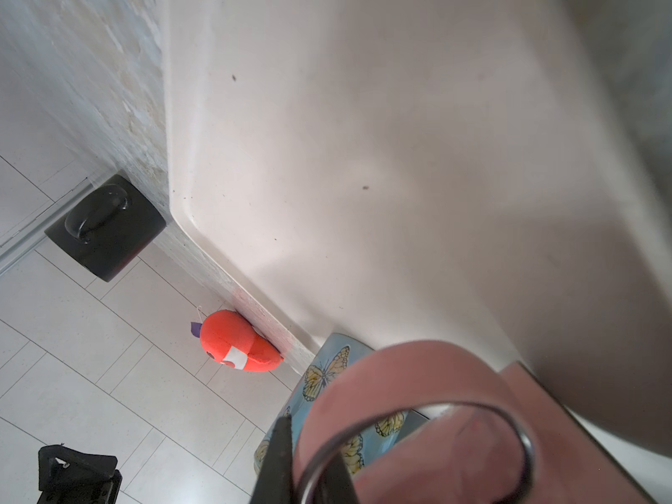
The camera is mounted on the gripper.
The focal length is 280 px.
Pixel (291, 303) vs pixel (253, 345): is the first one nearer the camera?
Yep
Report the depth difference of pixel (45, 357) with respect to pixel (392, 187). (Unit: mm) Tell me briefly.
444 millimetres more distance.
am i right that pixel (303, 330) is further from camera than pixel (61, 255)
Nope
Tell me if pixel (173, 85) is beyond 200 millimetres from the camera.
Nope
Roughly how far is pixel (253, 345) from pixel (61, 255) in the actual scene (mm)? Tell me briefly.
approx 467 millimetres
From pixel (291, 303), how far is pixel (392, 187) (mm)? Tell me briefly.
roughly 199 millimetres
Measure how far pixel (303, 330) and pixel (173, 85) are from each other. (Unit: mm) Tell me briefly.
Just about 250 millimetres.
